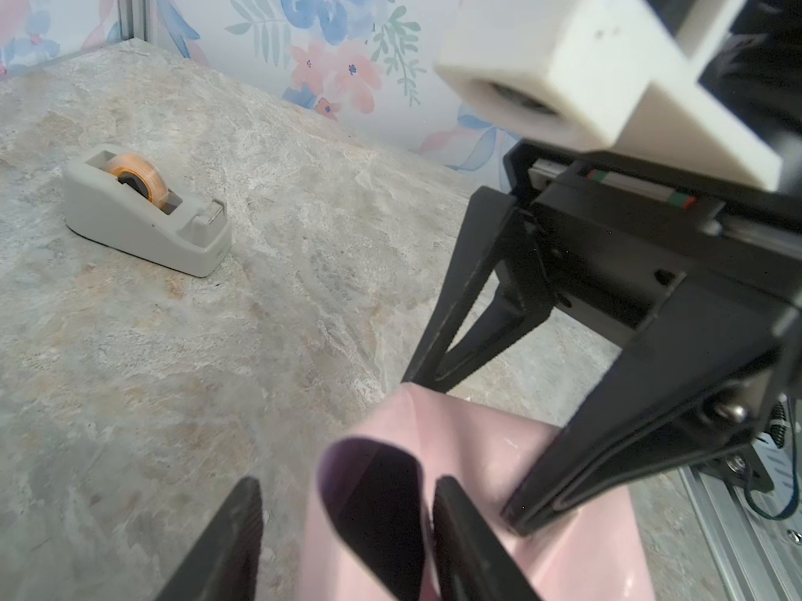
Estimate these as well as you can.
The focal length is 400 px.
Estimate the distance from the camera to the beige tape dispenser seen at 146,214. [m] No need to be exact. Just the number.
0.30
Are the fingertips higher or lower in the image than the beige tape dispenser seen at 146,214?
lower
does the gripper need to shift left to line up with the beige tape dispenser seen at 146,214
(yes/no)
yes
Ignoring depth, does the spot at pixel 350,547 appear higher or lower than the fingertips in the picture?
lower
